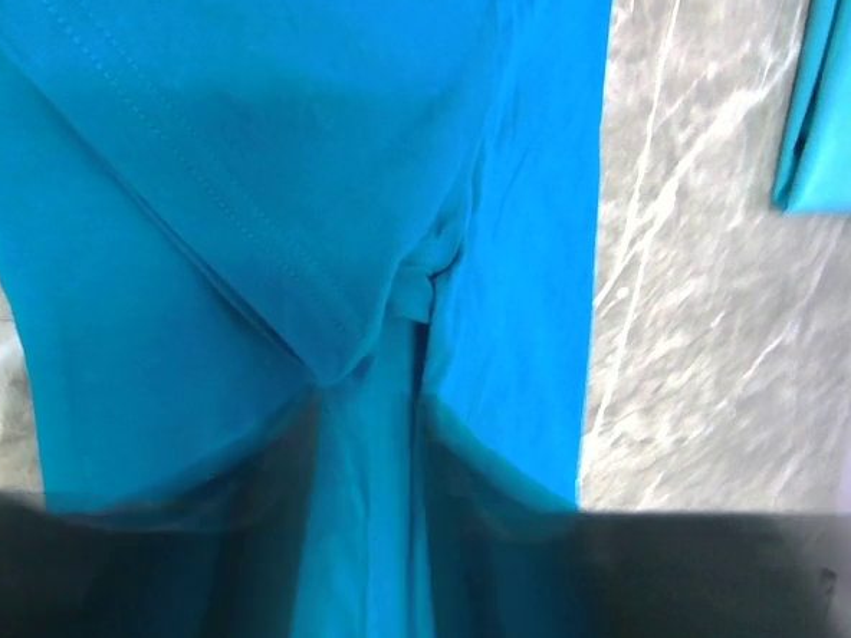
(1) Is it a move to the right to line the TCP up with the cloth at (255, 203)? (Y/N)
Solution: N
